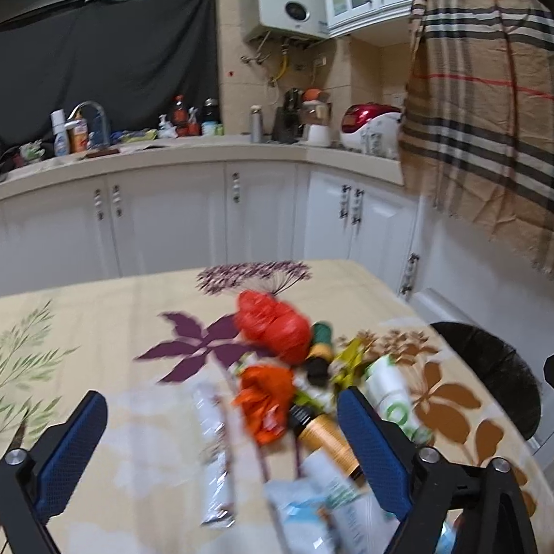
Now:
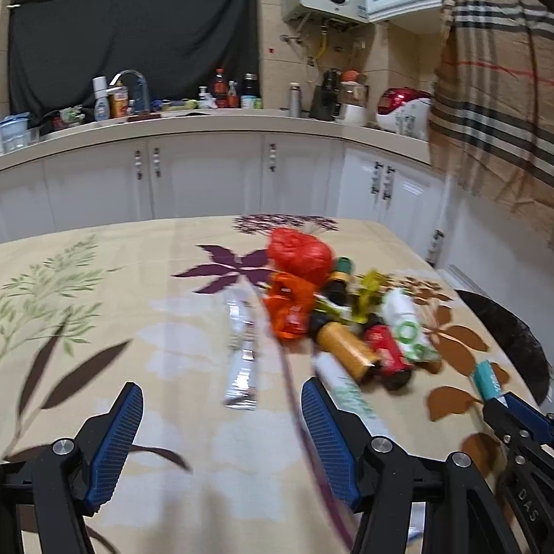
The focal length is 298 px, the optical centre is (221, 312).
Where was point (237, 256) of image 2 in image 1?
[203, 328]
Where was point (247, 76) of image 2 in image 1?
[208, 101]
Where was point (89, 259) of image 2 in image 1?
[45, 335]
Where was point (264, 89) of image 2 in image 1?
[225, 114]
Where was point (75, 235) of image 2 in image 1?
[30, 301]
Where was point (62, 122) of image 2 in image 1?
[22, 159]
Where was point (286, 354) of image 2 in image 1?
[265, 457]
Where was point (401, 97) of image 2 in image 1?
[366, 114]
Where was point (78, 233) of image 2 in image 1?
[32, 298]
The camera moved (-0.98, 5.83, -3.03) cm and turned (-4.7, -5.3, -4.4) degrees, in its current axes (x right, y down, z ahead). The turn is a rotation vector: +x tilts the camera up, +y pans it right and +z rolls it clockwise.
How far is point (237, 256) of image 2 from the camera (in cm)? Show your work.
Same point in image 1: (203, 328)
Lens distortion: small
With the camera's turn undone = (203, 328) rotated by (4.7, 5.3, 4.4) degrees = (230, 303)
Disparity in y = 303 - 256 = 47 px
Pixels from centre = 303 - 312 = -9 px
Depth = (focal length * move down - pixels from centre * move ahead) / disparity = (298 * 5.83 - (-9) * (-3.03)) / 47 = (1737.34 - 27.27) / 47 = 1710.07 / 47 = 36.4 cm
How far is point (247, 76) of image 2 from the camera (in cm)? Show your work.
Same point in image 1: (208, 101)
Lens distortion: too large to triangulate
Estimated depth: about 128.9 cm
